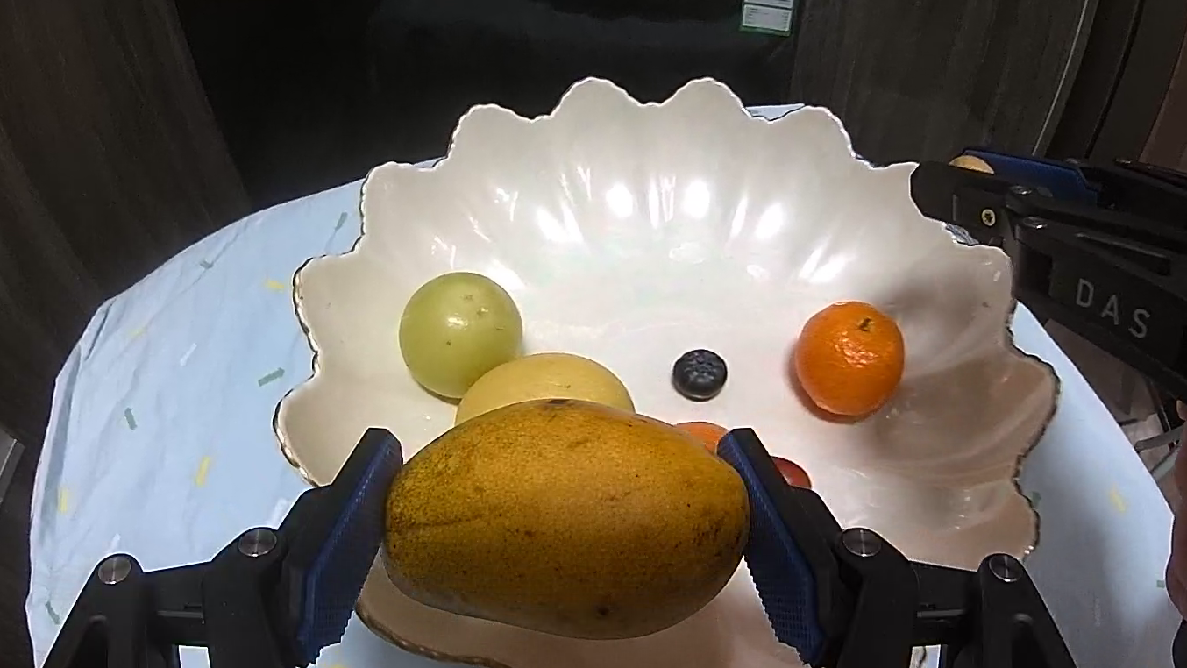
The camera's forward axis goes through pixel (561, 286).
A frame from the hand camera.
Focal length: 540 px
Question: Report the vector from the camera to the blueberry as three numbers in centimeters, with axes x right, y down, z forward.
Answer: (5.6, 3.1, 20.9)

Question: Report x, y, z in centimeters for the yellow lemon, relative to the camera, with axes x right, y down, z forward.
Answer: (-0.4, 2.6, 16.0)

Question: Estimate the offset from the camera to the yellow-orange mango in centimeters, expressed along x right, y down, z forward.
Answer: (0.1, 3.7, 8.6)

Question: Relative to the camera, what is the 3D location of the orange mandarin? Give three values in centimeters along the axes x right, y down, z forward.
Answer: (11.0, 2.3, 18.3)

